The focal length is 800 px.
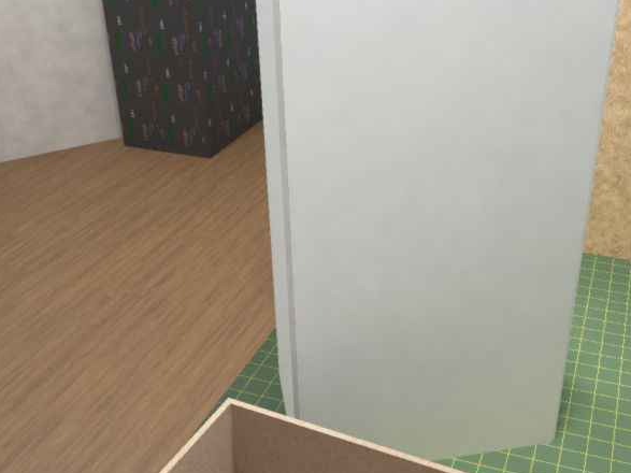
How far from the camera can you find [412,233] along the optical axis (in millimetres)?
694

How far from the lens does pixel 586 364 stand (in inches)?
37.64

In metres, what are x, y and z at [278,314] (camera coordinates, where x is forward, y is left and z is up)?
(0.859, 0.039, -0.083)

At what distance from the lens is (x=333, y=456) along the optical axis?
0.706 meters

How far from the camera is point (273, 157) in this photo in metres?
0.720

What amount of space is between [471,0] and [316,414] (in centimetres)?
40.8

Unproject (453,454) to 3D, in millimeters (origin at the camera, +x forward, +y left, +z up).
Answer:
(827, -144, -227)

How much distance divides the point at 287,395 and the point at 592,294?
1.615 feet

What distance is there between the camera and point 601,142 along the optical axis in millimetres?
1109

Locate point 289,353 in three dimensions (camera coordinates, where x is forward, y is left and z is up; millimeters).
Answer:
(755, 24, -110)

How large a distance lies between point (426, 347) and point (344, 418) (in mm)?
108

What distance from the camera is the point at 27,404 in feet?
6.513

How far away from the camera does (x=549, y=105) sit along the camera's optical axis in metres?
0.655

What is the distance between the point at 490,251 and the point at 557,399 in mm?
207

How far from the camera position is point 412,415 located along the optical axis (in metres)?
0.793

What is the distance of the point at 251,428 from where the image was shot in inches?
29.15
